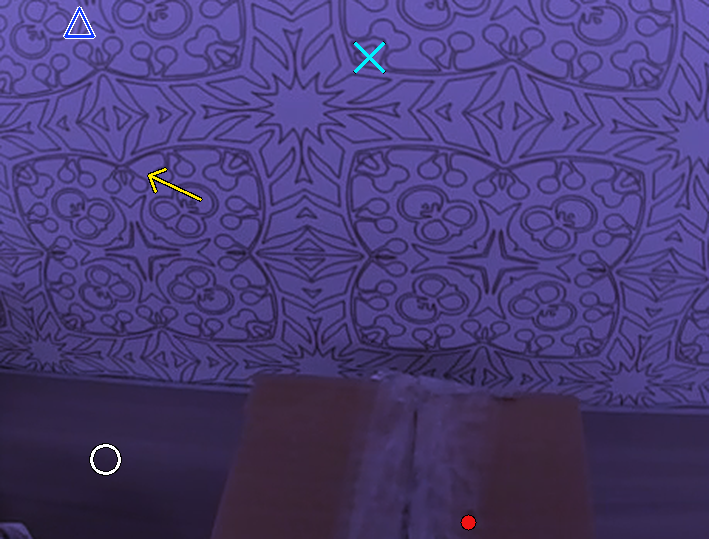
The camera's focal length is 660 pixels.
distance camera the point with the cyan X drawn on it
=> 35.4cm
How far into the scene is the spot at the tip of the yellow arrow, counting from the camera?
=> 41.1cm
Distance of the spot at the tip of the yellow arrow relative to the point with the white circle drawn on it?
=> 20.4cm
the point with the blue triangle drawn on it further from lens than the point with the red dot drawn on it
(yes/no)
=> yes
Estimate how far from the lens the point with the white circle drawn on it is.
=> 42.9cm
